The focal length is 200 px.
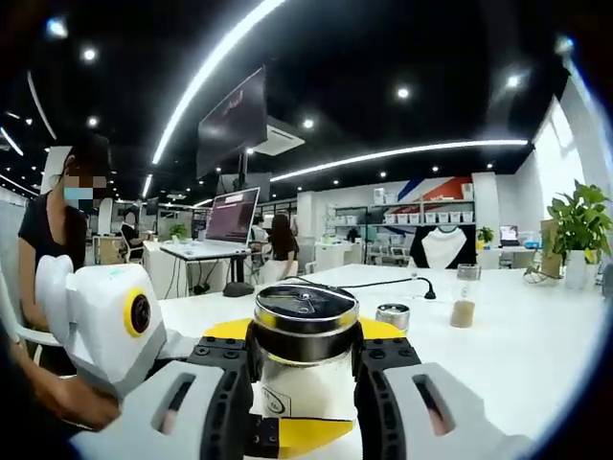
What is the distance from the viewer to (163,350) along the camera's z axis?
0.10 meters

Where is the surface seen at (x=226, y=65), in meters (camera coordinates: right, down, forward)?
(-0.915, -1.935, 1.661)

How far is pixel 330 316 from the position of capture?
84 millimetres

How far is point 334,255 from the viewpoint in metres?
3.57

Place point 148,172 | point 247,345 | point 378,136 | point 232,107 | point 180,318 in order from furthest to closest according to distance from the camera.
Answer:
point 148,172, point 378,136, point 232,107, point 180,318, point 247,345

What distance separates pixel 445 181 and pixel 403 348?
554.7cm

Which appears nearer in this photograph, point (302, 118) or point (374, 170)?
point (302, 118)

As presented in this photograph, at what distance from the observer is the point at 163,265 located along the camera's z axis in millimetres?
1603

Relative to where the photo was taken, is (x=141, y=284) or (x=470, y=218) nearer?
(x=141, y=284)

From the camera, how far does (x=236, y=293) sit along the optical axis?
0.53 metres

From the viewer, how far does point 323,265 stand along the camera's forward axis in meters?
3.58

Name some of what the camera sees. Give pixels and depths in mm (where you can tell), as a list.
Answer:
- bottle (306, 383): 81 mm
- potted plant (575, 230)
- lid (306, 316): 83 mm

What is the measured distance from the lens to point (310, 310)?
9.1 cm

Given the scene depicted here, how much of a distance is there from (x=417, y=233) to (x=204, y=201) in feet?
18.11

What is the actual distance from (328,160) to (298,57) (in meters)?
3.05

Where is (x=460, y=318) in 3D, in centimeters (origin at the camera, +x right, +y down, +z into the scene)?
(30.1, 17.1, 27.6)

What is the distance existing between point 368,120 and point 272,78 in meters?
1.71

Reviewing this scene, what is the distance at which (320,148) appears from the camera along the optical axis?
4008 mm
